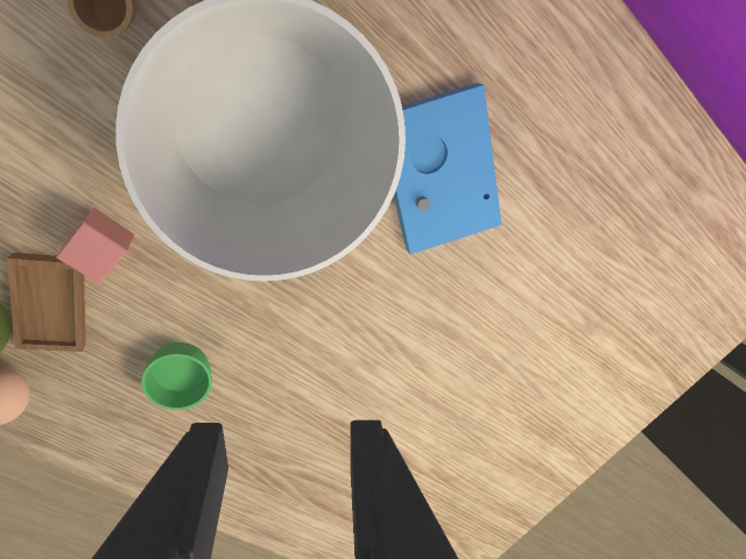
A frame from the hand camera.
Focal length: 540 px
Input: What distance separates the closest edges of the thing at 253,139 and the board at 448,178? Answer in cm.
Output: 2.1
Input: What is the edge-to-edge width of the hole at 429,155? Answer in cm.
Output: 3.7
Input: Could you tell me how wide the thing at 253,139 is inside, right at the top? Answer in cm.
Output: 19.8
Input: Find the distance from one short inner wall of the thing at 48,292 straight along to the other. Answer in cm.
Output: 8.6
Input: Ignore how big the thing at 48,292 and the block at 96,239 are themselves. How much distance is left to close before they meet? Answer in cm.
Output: 0.7
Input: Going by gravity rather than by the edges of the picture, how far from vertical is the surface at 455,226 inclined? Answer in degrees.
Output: 90
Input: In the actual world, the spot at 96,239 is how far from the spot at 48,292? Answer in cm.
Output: 9.9
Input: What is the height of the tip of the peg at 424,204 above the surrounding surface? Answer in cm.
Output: 0.9
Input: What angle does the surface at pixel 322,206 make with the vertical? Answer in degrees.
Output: 17
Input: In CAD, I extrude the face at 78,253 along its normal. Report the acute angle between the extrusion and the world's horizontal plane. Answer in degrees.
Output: 90
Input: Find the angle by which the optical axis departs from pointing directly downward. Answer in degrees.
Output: 29
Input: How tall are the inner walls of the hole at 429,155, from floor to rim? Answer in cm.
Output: 0.7
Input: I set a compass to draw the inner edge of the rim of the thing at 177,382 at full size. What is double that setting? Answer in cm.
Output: 6.5
